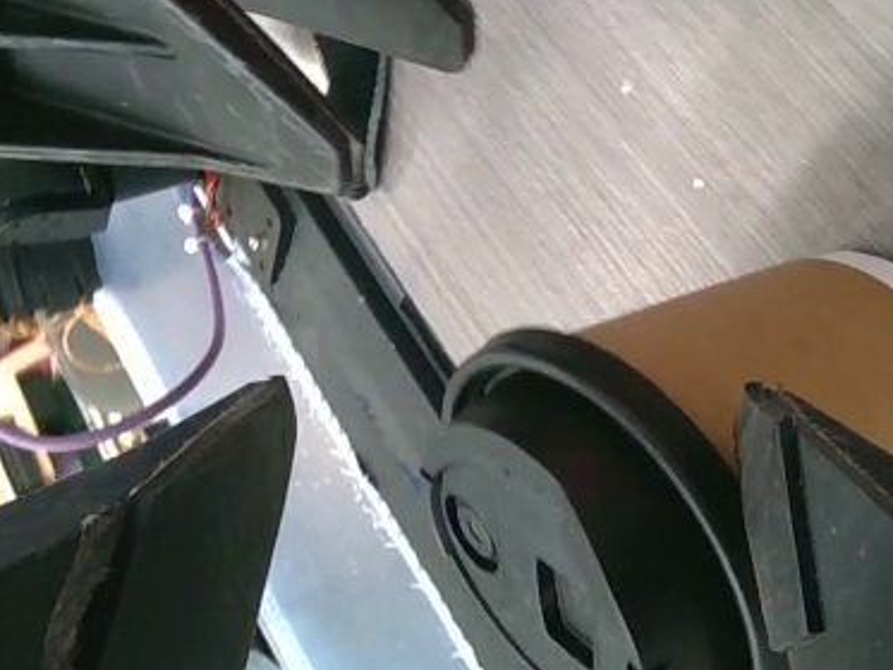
the black lid horizontal side vs hand: right
tool tip to the brown paper cup (inches): 2.9
